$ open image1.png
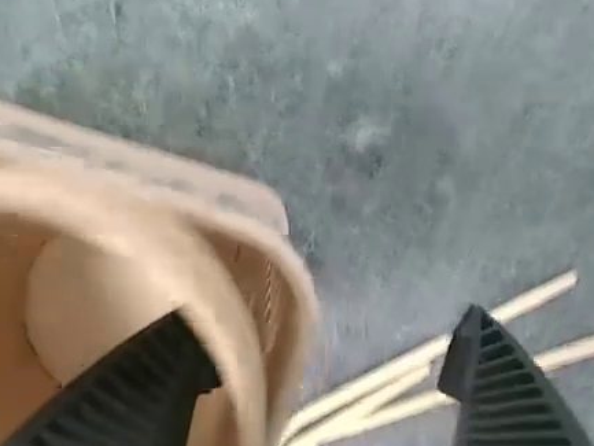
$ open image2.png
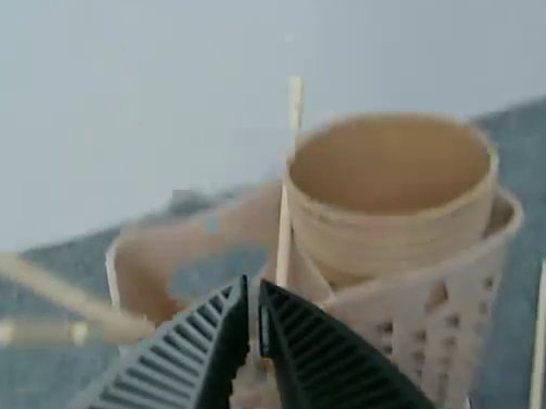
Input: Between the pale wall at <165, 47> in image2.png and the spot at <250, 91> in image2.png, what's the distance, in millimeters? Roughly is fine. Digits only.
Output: 86
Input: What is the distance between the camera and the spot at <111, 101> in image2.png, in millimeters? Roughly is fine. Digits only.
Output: 414
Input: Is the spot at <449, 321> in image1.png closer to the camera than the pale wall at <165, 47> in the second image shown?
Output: yes
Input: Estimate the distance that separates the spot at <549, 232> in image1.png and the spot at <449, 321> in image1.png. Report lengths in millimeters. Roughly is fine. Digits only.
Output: 56
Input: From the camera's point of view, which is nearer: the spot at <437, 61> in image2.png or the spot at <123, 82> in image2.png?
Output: spot at <123, 82> in image2.png
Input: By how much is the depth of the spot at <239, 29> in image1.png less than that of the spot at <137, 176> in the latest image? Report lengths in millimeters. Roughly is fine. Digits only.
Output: 202
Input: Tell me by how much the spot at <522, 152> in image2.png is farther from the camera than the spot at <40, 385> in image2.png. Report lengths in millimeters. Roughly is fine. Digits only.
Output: 83
